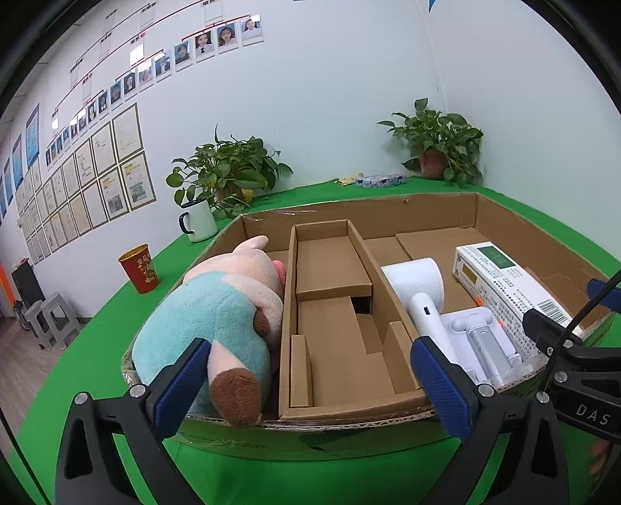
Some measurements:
Distance of pixel <300, 265> from the lens? I need it in inches. A rough figure will do.
Answer: 10 in
Distance of the white folding stand at <486, 338> from the lens? I need it in inches. A rough figure will do.
Answer: 6 in
Distance of the shallow cardboard box at <350, 412> from the lens? I need it in inches. A rough figure will do.
Answer: 4 in
Distance of the red cup at <140, 268> from the lens? I need it in inches. A rough figure will do.
Answer: 15 in
